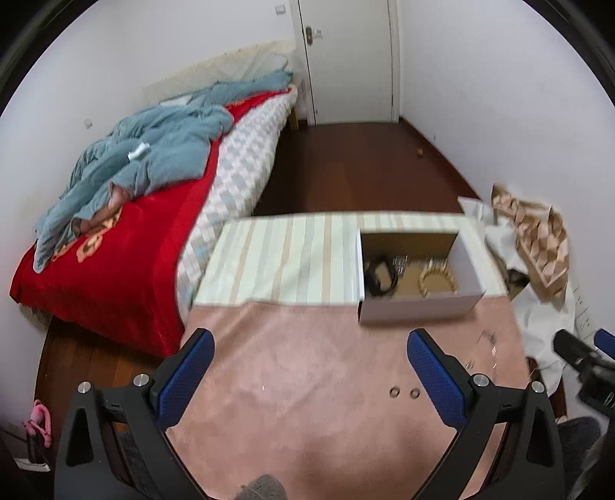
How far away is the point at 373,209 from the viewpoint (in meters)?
1.171

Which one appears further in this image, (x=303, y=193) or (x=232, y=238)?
(x=303, y=193)

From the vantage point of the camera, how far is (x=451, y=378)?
67 millimetres

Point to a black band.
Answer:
(379, 275)

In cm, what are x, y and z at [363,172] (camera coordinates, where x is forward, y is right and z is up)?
(141.1, 35.0, 57.3)

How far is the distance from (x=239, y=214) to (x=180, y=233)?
16.3 cm

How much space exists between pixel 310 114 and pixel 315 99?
170 mm

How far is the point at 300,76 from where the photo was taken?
1.621 meters

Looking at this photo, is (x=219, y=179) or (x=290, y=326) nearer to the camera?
(x=290, y=326)

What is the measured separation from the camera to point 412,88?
59.08 inches

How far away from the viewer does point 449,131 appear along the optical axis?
1202mm

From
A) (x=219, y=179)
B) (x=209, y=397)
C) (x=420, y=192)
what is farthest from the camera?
(x=420, y=192)

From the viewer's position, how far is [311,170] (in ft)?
4.828

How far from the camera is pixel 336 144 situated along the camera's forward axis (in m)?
1.727

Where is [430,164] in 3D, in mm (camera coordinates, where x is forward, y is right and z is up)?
(1433, 869, 693)

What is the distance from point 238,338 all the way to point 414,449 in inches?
11.68

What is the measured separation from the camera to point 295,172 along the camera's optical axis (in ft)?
4.871

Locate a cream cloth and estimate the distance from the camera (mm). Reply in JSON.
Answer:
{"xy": [285, 261], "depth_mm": 424}

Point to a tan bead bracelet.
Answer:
(436, 279)

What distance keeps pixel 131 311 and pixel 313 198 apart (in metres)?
1.066
